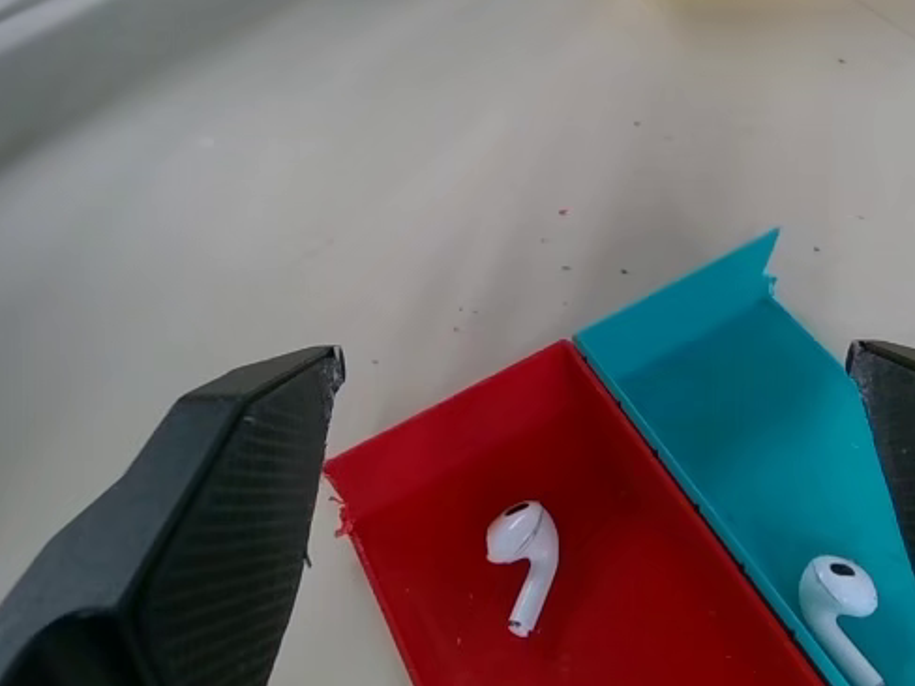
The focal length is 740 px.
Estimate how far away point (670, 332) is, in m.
0.233
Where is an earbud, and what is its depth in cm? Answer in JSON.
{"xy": [522, 535], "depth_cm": 19.3}
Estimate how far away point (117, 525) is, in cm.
6.1
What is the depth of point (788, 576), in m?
0.192
